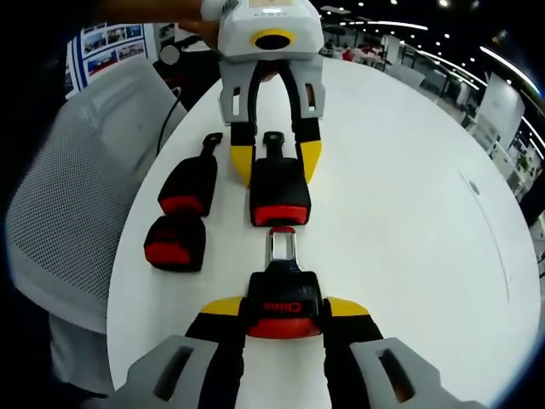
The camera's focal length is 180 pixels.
larger camera distance point <197, 132> or point <384, 237>:
Point <197, 132>.
point <316, 179> vs point <167, 212> farther:
Point <316, 179>.
distance camera to point <383, 214>:
18.2 centimetres.
point <243, 165> distance from lens:
17.2 centimetres.
